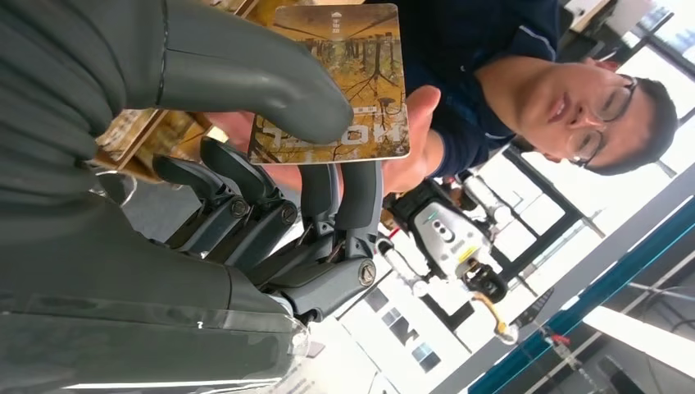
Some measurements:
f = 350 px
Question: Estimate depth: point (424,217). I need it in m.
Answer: 1.97

